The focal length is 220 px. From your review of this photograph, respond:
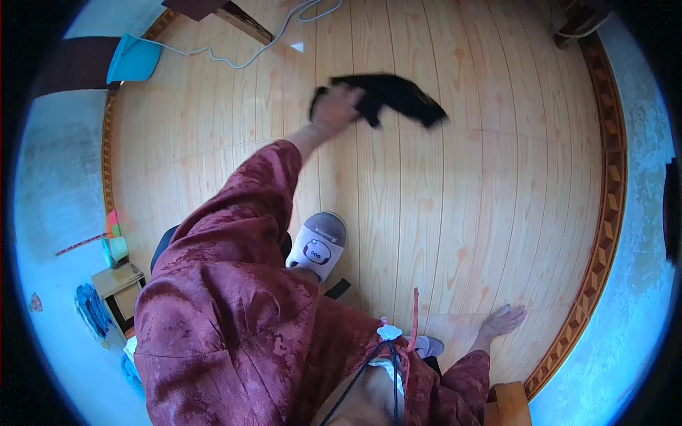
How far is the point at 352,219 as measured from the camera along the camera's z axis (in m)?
0.55

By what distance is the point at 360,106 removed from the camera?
0.47m

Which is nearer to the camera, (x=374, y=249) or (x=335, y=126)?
(x=335, y=126)

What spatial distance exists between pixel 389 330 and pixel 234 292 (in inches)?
7.25

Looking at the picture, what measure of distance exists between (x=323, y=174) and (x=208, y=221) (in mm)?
367

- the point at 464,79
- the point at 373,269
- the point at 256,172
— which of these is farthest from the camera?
the point at 373,269

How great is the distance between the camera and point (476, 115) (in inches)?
15.80

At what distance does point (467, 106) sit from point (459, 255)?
1.188 ft

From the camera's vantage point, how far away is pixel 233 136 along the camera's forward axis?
58.6 cm

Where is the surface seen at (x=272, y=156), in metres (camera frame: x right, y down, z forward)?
(-0.116, -0.086, 0.309)

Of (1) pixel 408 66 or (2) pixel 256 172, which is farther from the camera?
(1) pixel 408 66

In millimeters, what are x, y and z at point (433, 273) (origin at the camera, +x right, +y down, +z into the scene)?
(221, 156, 518)

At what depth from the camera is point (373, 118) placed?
46.9 cm

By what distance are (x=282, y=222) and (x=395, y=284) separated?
38.9 cm

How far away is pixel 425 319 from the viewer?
557mm

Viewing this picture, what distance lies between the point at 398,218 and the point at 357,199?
0.11m

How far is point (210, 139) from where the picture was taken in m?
0.62

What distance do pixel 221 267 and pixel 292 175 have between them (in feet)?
0.76

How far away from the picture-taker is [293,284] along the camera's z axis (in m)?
0.18

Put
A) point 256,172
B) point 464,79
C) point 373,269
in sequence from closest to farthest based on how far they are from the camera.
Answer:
point 256,172
point 464,79
point 373,269

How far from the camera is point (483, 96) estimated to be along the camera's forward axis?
0.38m

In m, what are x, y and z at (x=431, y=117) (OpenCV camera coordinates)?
(0.189, -0.215, 0.434)
